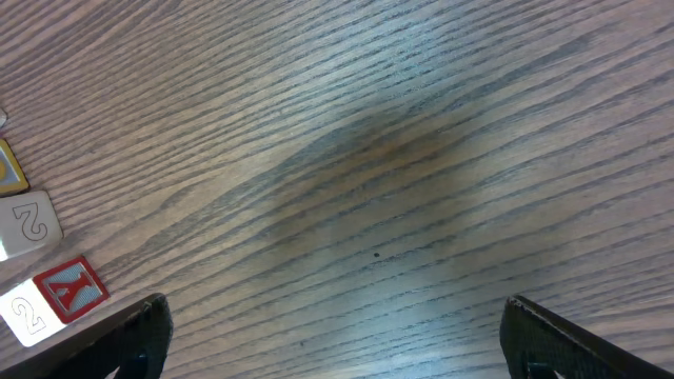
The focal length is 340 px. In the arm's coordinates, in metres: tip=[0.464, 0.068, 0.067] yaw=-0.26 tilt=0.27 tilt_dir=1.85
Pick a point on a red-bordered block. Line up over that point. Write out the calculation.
Red-bordered block: at (68, 284)
Spot straight below the gripper: (355, 230)
Offset right in the image ≈ -0.152 m
Offset up in the image ≈ -0.034 m
Image right, in the arm's axes = (cos(yaw), sin(yaw)) = (cos(-0.26), sin(-0.26)) = (0.966, -0.257)
Image up, in the arm's axes = (-sin(yaw), cos(yaw)) = (0.257, 0.966)
Move = offset right × image right + offset up × image up = -0.152 × (0.966, -0.257) + (-0.034) × (0.257, 0.966) = (-0.156, 0.006) m
Target = tip + move = (0.464, 0.068) + (-0.156, 0.006) = (0.308, 0.074) m
Length of the move = √((-0.156)² + 0.006²) = 0.156 m
Lined up before the move (within 0.02 m)? 0.156 ≥ 0.02, so no
